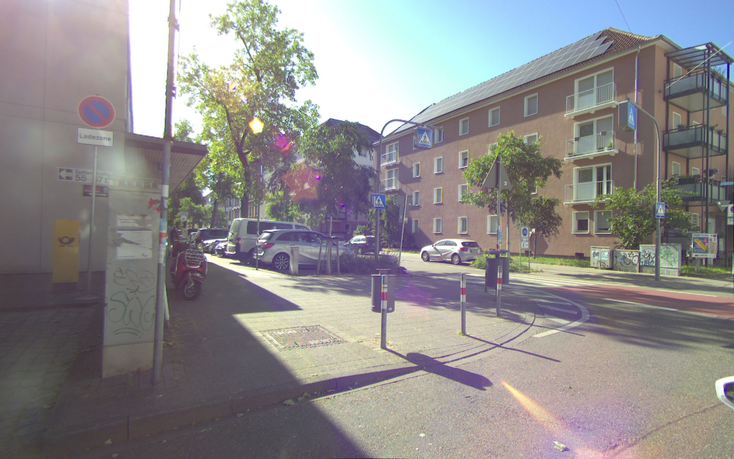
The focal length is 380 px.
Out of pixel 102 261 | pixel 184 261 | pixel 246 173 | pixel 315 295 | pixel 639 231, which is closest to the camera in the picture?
pixel 102 261

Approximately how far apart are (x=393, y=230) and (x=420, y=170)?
642 centimetres

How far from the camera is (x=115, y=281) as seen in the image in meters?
3.60

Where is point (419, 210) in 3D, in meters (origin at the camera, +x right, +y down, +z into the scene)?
(5.03, -2.12, 37.89)

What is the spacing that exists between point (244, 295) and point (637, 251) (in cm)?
1875

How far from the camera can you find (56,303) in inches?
254

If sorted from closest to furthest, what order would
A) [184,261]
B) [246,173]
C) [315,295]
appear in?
[184,261], [315,295], [246,173]

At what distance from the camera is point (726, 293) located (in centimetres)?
1073

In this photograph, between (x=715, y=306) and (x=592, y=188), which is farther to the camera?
(x=592, y=188)

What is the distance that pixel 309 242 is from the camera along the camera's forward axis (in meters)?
14.8

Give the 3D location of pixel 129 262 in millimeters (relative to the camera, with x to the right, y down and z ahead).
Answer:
(-2348, 281, 3680)

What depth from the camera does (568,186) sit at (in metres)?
24.9

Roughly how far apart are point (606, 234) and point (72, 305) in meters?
25.5

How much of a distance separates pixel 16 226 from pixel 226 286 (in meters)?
5.34

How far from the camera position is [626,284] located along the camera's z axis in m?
12.3

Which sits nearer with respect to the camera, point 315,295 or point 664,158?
point 315,295

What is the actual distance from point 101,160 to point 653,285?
16.9 meters

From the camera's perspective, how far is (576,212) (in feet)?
81.3

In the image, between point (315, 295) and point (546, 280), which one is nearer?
point (315, 295)

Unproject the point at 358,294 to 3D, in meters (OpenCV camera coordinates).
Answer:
(-0.25, 1.31, 8.23)

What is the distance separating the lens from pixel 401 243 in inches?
1589

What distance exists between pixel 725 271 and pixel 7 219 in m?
27.0

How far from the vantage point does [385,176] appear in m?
43.6
